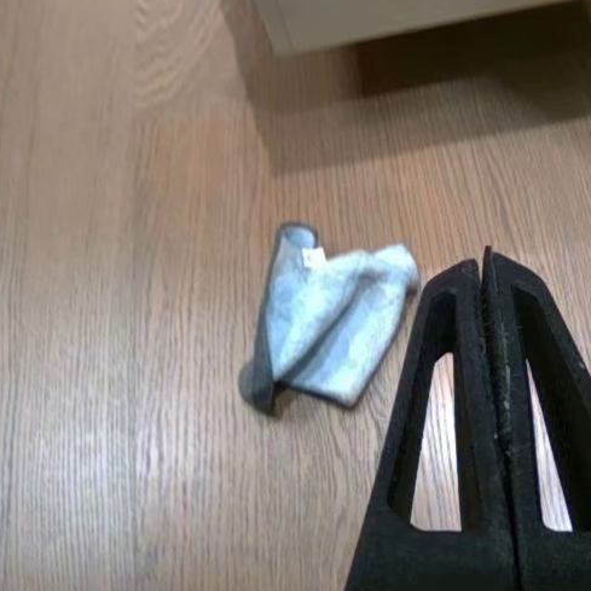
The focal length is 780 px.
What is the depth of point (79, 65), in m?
0.979
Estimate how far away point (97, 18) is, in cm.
101.3
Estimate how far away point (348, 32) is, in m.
0.796
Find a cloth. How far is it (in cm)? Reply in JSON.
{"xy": [334, 302], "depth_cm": 73.8}
